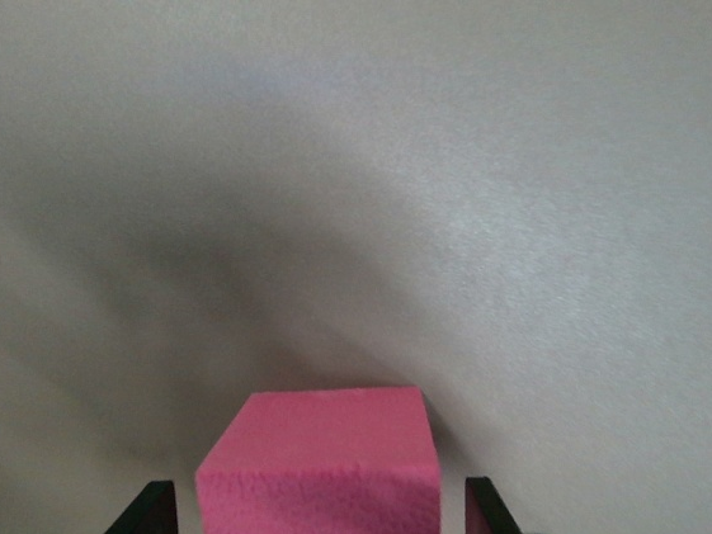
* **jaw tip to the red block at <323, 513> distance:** 0.051 metres
